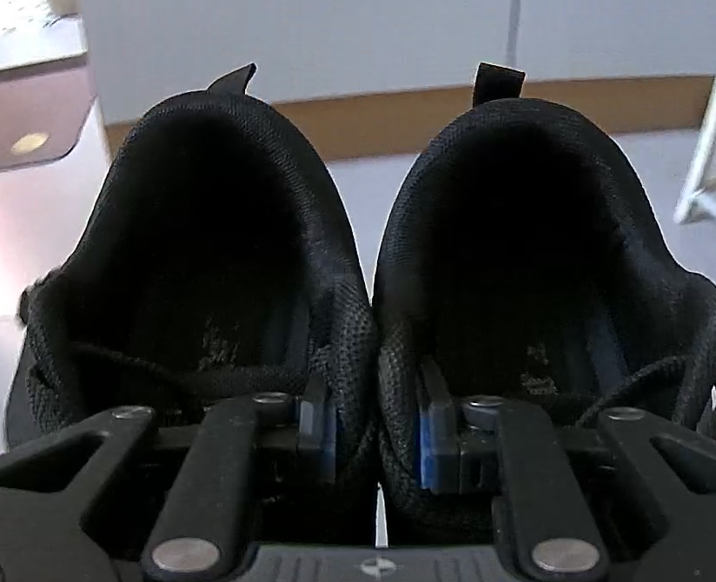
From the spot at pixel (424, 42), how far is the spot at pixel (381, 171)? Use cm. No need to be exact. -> 16 centimeters
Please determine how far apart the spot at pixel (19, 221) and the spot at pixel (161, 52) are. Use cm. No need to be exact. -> 27 centimeters
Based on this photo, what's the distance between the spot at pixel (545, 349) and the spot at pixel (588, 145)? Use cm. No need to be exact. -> 6 centimeters
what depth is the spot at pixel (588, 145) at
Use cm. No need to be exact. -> 16 centimeters
